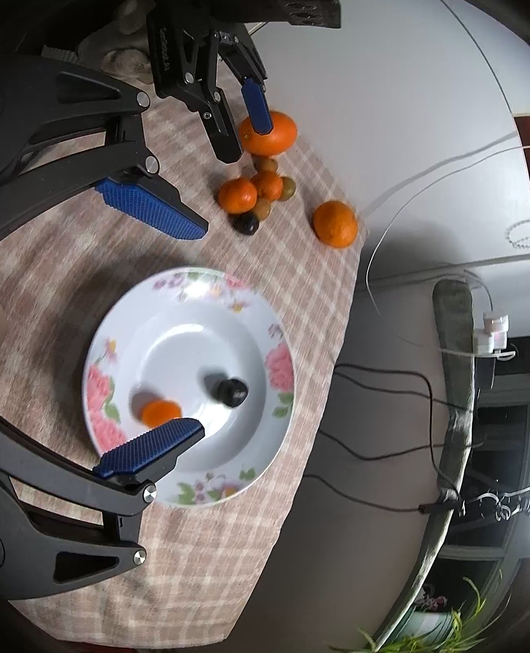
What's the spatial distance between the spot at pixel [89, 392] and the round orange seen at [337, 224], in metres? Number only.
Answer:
0.328
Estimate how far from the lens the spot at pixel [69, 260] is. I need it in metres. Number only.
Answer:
0.132
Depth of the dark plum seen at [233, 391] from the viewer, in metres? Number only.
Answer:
0.197
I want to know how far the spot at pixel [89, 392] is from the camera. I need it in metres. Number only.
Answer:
0.115
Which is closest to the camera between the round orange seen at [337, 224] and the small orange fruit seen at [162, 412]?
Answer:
small orange fruit
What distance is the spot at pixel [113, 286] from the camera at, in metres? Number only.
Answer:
0.156
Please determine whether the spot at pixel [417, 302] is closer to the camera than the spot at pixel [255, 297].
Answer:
no
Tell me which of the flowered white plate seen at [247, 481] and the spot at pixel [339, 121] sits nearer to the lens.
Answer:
flowered white plate seen at [247, 481]
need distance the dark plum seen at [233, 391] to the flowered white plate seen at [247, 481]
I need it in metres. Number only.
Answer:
0.079
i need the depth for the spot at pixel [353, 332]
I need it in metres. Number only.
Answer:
0.538
